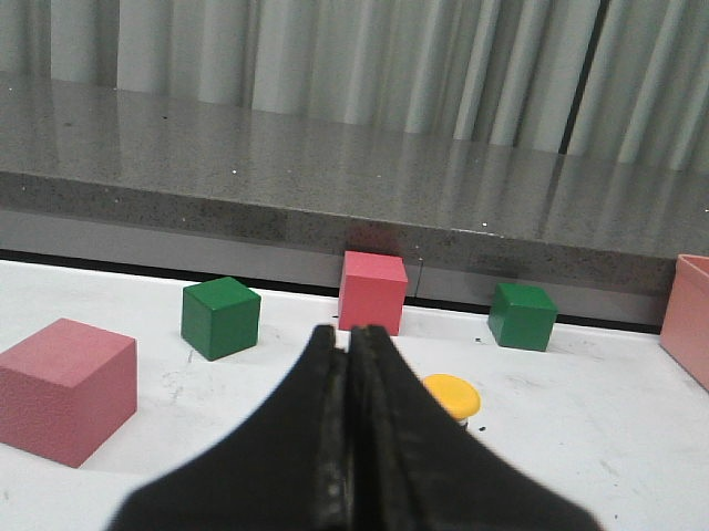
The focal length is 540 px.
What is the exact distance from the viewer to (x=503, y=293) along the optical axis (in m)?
0.552

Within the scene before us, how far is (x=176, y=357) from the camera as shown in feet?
1.481

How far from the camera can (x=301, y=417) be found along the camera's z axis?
7.8cm

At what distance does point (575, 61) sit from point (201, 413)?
1.025 m

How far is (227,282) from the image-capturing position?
0.483m

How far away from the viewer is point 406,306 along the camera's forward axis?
0.598 metres

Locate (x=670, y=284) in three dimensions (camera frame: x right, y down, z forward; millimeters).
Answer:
(342, 48, 593)

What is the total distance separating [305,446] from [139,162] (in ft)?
2.062

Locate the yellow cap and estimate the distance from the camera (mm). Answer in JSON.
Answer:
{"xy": [450, 394], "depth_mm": 331}

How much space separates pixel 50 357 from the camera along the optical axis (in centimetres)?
33.3

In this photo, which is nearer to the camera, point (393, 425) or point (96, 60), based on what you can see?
point (393, 425)

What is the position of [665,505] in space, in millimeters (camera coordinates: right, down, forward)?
(212, 181, 374)

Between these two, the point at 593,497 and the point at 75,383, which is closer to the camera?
the point at 75,383

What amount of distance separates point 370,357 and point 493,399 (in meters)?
0.390

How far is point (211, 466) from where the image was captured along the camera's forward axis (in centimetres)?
6.4

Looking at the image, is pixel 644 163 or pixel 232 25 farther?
pixel 644 163

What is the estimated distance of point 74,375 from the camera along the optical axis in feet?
1.054

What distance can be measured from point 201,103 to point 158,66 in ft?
0.380
